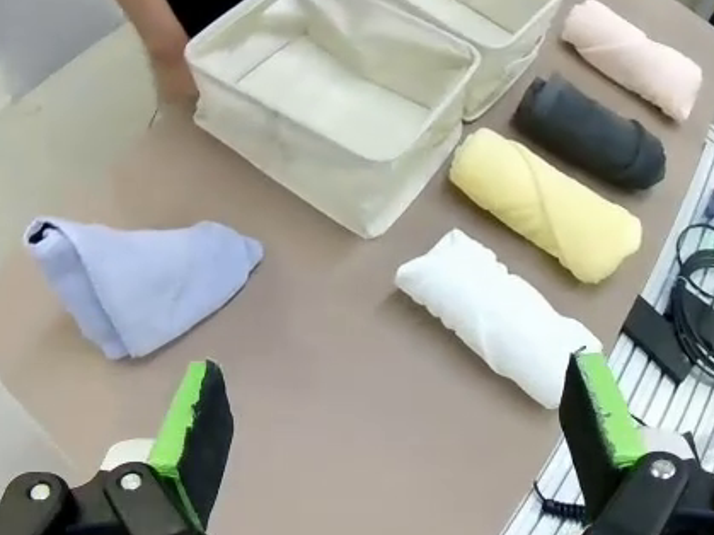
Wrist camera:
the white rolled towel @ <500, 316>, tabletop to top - 2.9 inches
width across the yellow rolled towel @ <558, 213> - 3.3 inches
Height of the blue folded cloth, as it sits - 7.5 inches
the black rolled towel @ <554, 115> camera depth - 29.6 inches
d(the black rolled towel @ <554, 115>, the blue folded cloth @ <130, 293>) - 21.1 inches
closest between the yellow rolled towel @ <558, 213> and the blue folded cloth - the blue folded cloth
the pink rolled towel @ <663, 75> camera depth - 32.6 inches
